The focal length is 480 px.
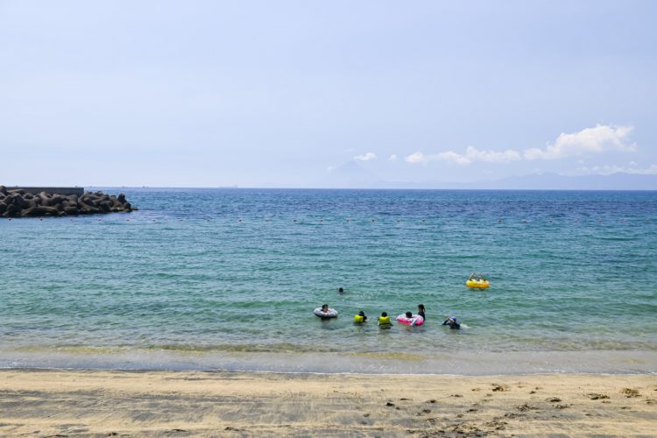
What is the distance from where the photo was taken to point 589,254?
4038 cm

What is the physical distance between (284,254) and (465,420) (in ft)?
94.1

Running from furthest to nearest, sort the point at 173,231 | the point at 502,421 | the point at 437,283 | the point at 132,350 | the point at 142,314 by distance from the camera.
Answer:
1. the point at 173,231
2. the point at 437,283
3. the point at 142,314
4. the point at 132,350
5. the point at 502,421

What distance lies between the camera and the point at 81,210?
3004 inches

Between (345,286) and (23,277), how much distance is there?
19.9m

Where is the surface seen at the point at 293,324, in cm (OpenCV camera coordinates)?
(-150, 459, 2088)

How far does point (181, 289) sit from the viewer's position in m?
27.0

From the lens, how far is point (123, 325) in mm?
20438

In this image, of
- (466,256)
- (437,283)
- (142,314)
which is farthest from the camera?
(466,256)

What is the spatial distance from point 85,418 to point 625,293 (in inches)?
1060

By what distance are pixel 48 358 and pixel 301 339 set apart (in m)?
8.95

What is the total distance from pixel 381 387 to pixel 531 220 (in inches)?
2681

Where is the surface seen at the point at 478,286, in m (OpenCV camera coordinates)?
(8.66, 3.86, 27.69)

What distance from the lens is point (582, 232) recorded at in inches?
2256

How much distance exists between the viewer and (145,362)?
16438mm

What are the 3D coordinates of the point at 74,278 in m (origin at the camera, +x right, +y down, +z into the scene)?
(-15.72, 3.65, 29.67)

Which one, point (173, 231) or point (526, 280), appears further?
point (173, 231)

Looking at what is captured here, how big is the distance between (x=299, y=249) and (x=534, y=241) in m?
24.5

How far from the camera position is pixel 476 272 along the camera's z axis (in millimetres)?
32375

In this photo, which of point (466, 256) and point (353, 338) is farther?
point (466, 256)

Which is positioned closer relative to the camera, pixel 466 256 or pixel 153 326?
pixel 153 326

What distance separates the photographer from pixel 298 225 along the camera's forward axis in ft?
213

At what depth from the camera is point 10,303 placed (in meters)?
23.8
